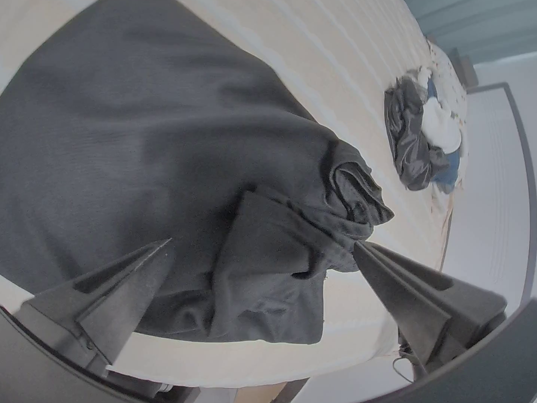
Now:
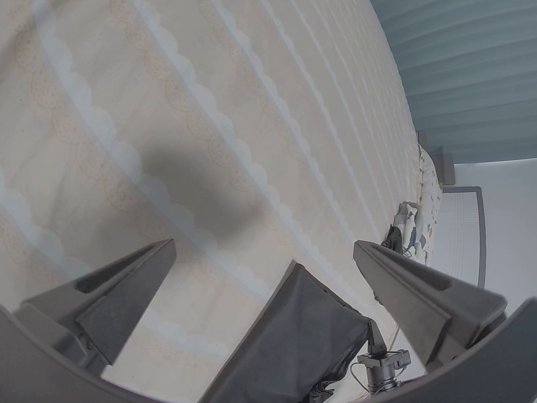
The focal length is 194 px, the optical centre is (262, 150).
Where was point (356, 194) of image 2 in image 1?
out of view
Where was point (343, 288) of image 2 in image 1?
[309, 98]
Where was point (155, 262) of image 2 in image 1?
on the gripper
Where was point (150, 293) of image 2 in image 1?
on the gripper
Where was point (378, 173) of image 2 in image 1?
out of view
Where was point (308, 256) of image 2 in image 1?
out of view
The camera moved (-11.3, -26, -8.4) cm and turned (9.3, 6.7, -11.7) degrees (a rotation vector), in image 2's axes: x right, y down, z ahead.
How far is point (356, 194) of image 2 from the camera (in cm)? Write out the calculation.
In image 1: out of view, so can't triangulate
Depth ≈ 33.3 cm
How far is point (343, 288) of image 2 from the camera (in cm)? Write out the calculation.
In image 1: (309, 98)
Lens distortion: too large to triangulate
Depth ≈ 28.9 cm
